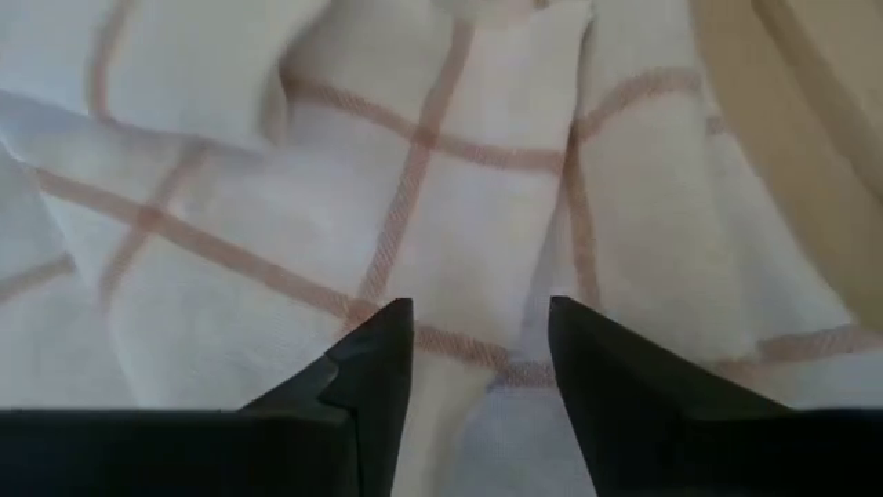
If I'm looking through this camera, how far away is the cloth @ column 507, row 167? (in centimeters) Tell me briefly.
13.0 cm, roughly.
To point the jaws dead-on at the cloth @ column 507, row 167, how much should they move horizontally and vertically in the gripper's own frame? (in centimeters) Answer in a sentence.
You'd move 0.8 cm right and 3.2 cm up.
